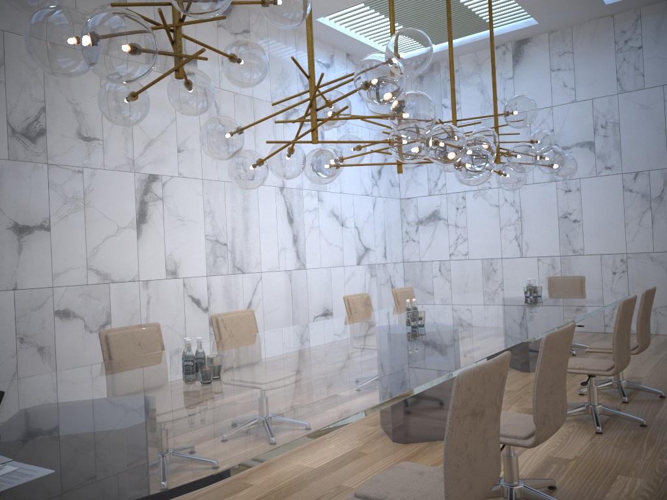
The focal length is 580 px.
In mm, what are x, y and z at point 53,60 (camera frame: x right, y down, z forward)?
(-1108, -748, 2282)

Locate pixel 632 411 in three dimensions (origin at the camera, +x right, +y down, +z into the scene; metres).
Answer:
(2.51, 1.36, 4.86)

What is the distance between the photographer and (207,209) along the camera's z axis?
24.5 feet

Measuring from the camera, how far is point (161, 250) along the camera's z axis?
688cm

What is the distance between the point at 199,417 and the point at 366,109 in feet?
29.8

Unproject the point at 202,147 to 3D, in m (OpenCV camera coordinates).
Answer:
(-0.82, -0.65, 3.65)

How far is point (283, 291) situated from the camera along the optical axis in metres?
8.58

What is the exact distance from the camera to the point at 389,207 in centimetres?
1108

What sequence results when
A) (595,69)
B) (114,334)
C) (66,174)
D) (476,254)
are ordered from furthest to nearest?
(476,254) → (595,69) → (66,174) → (114,334)

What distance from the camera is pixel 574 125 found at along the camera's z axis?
943cm

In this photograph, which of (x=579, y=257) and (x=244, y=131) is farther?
(x=579, y=257)

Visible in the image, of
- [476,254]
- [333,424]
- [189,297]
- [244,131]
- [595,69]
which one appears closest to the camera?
[333,424]

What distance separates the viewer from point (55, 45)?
7.38 feet

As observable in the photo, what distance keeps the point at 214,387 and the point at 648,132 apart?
8.46 m

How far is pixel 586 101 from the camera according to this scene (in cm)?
932

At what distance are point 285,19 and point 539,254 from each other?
25.5 feet

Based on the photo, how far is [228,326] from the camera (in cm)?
480

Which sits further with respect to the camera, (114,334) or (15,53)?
(15,53)

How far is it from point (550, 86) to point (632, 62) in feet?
4.09

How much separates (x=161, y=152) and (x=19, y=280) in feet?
7.32

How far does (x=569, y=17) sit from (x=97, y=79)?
279 inches

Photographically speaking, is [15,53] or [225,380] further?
[15,53]

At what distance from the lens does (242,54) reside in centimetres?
331
